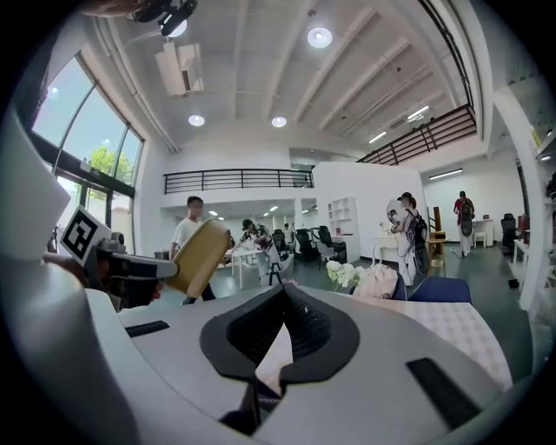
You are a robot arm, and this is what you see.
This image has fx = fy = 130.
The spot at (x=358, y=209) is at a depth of 3443 millimeters.
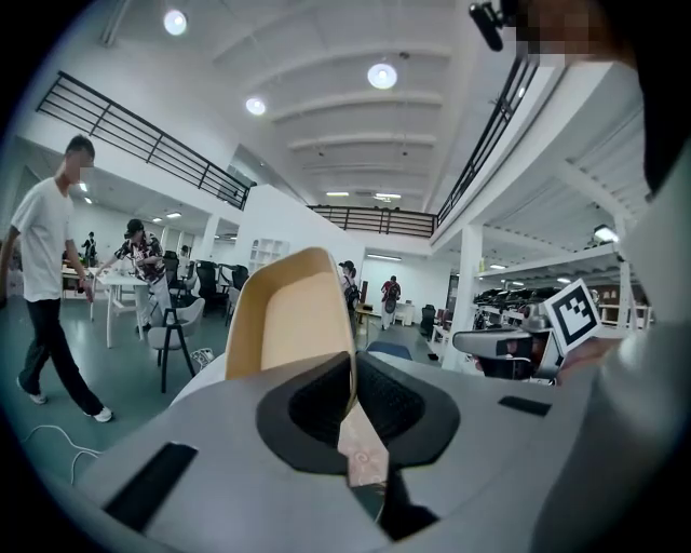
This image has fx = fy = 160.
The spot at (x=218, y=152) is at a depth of 3213 millimeters.
